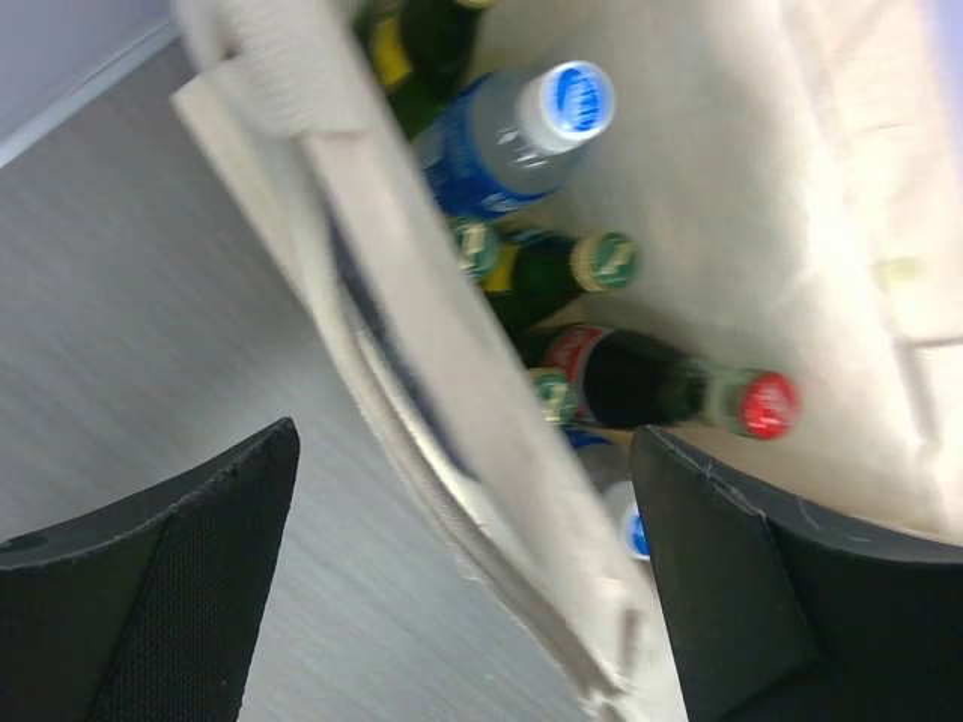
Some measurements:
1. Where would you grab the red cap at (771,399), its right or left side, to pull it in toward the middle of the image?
Left.
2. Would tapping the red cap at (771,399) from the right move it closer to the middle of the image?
Yes.
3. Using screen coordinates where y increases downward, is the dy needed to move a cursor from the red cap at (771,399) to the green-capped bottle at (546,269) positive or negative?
Negative.
